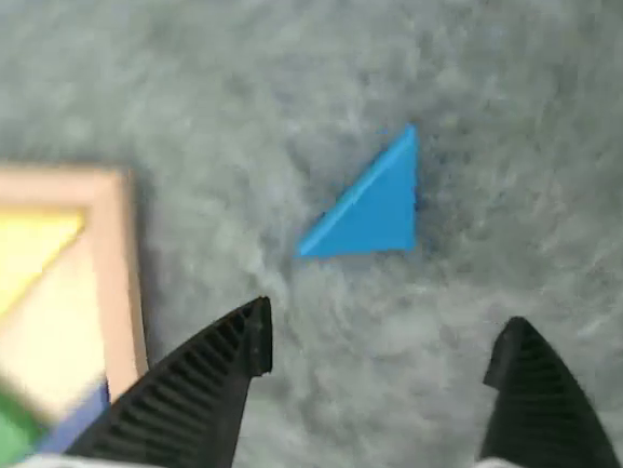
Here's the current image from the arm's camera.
(1) Estimate the camera's range to the point at (x=49, y=54). A rough figure will do. Say it as you would aloud.
Solution: Fourteen centimetres.
(2) The point at (x=261, y=309): less than 26 centimetres from camera? Yes or no?
Solution: Yes.
(3) Please report the distance between the lens and the point at (x=457, y=399). A rough figure will do. Say it as you would aloud.
Solution: Seventeen centimetres.
(4) What is the Euclidean distance between the point at (x=274, y=269) and the point at (x=457, y=399)? A rough figure will do. Say it as you would aloud.
Solution: Eight centimetres.
(5) how far away is the point at (x=456, y=173) from the camera in this shot
A rough figure will do. Say it as you would aloud.
Solution: Fifteen centimetres.
(6) Give me the direct distance from the point at (x=261, y=309) to the point at (x=450, y=408). A rough figure will do. Say it as you would aloud.
Solution: Nine centimetres.
